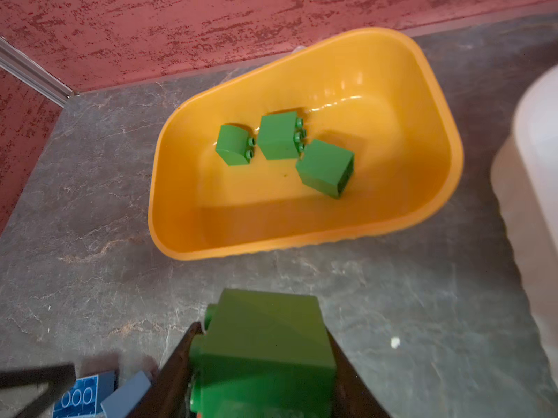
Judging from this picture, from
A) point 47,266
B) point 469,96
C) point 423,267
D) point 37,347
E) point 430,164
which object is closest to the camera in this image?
point 430,164

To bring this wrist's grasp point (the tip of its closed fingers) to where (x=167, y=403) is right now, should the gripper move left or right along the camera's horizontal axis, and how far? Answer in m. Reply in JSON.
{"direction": "left", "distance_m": 0.018}

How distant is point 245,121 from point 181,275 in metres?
0.181

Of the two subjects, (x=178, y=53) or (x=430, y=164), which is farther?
(x=178, y=53)

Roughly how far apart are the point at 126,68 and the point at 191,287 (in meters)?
0.421

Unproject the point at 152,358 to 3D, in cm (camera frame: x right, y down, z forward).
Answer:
(-13.4, 14.8, 23.8)

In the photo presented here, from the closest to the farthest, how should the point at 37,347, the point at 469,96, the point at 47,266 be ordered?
1. the point at 469,96
2. the point at 37,347
3. the point at 47,266

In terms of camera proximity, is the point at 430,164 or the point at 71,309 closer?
the point at 430,164

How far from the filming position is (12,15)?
0.336 metres

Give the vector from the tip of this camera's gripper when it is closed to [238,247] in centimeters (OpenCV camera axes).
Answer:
(-1.9, -2.1, 7.9)

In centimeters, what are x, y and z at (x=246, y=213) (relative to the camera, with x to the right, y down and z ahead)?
(-3.6, 0.4, 25.0)

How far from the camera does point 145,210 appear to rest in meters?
0.302

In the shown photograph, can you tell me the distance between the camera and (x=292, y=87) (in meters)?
0.240

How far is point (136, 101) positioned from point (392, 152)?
413mm

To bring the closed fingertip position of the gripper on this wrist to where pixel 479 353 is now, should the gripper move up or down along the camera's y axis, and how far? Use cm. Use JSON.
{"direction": "down", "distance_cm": 4.2}

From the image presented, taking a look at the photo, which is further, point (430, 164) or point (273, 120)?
point (273, 120)

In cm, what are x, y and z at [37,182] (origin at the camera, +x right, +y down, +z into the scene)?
(-48.0, -4.9, 41.2)

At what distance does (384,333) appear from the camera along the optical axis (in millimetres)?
192

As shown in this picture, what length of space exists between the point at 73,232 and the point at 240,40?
374 mm

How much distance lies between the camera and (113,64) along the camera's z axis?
1.342ft

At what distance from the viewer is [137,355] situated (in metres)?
0.243

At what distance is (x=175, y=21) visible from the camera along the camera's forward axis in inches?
12.29

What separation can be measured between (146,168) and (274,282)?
248mm

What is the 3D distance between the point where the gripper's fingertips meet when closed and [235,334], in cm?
2.4

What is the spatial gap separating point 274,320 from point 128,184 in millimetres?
343

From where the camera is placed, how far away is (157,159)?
0.228m

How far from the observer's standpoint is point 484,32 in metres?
0.239
